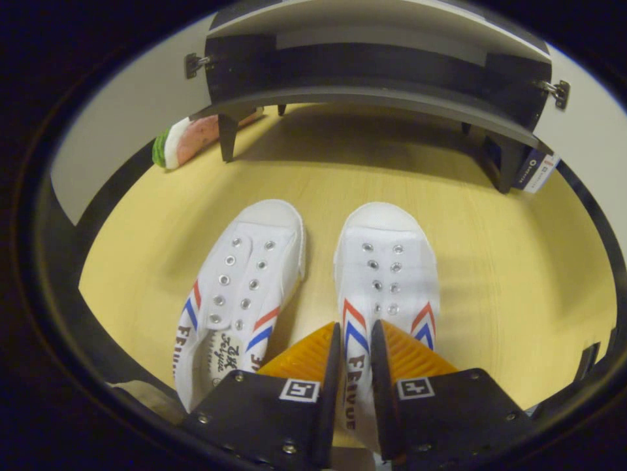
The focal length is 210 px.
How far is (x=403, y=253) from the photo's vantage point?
0.153 m

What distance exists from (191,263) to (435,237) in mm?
258

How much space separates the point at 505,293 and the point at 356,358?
0.164 meters

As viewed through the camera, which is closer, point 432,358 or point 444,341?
point 432,358

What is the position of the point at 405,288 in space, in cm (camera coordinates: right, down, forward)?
(6.6, 4.4, 13.8)

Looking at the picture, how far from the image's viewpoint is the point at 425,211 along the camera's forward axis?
20.7 centimetres

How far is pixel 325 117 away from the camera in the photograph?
419 millimetres

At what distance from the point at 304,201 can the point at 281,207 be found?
55 millimetres

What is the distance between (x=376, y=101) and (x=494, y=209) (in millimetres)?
215

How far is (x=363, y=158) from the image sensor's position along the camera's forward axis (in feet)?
0.922

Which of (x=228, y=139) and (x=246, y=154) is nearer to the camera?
(x=228, y=139)

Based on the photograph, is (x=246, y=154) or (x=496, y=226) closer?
(x=496, y=226)

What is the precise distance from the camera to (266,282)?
135 millimetres

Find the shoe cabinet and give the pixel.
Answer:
(367,91)

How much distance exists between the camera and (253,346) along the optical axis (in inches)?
4.21

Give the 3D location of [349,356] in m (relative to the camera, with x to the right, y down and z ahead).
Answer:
(0.019, 0.085, 0.108)

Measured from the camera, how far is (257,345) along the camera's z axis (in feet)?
0.353

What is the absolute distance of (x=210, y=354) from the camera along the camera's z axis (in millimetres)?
121

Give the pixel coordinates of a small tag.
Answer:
(533,171)
